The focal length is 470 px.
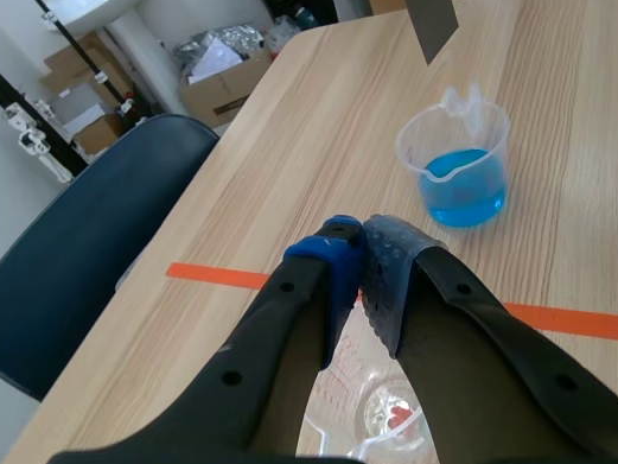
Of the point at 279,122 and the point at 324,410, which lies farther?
the point at 279,122

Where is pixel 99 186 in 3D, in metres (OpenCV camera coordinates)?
(-0.298, -0.064, 0.666)

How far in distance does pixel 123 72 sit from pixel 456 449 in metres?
2.675

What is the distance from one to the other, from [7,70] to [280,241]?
213.0 cm

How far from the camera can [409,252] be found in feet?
0.345

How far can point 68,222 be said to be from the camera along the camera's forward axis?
25.01 inches

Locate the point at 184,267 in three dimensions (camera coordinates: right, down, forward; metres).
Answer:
(-0.148, 0.043, 0.557)

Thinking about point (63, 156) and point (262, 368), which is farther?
point (63, 156)

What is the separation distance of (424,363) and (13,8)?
105.48 inches

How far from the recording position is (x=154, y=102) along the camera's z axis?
2516mm

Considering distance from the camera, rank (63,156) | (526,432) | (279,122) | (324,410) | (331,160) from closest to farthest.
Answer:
(526,432)
(324,410)
(331,160)
(279,122)
(63,156)

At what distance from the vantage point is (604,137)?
1.433 feet

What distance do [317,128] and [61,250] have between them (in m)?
0.378

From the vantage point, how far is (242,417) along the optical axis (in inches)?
2.40

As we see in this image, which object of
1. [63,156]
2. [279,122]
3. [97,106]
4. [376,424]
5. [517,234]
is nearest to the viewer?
[376,424]

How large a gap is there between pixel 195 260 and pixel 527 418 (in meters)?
0.523

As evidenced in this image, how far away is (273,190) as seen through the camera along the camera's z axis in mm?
589

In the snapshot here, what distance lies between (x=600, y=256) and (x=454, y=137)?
0.534ft

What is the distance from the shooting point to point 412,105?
23.25 inches

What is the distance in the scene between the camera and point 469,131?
0.428 meters

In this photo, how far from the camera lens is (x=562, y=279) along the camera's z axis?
0.362 m

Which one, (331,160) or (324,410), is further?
(331,160)

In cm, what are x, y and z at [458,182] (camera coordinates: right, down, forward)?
(11.8, -3.9, 36.8)
